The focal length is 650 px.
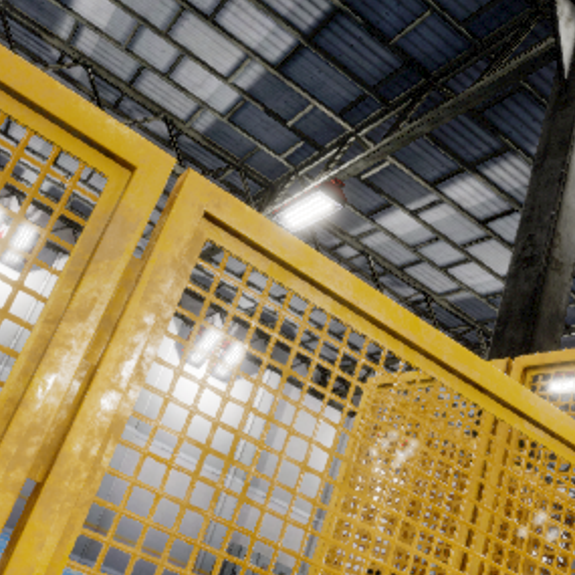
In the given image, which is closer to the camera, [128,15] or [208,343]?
[128,15]

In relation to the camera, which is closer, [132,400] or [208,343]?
[132,400]

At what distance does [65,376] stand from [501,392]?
97 centimetres

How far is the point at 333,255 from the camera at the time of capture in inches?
653

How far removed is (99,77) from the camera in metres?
13.1

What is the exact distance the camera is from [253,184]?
15.1 m

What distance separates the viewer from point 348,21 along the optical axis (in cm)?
1052

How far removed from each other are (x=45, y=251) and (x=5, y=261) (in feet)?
4.36

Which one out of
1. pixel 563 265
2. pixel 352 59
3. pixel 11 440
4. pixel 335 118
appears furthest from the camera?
pixel 335 118

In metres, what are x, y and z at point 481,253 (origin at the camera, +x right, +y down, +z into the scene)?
(4.05, -0.68, 14.82)

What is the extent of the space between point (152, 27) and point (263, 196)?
4.46 m

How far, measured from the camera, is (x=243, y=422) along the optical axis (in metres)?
1.15

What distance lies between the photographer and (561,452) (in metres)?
1.59

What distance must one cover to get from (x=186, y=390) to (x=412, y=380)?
17.8 m

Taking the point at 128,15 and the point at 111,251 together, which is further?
the point at 128,15

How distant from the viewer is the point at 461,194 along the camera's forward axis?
525 inches

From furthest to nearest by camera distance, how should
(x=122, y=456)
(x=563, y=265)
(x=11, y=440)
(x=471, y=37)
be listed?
(x=122, y=456) > (x=471, y=37) > (x=563, y=265) > (x=11, y=440)

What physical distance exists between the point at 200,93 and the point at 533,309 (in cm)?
871

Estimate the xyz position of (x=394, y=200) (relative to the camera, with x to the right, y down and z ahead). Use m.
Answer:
(2.10, -1.75, 14.02)

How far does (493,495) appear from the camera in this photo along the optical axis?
2.77 meters

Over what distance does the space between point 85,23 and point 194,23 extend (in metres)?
2.26

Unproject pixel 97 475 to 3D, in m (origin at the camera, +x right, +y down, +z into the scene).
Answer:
(-0.30, 0.30, 0.97)

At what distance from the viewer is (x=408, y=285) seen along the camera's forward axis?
16591 millimetres
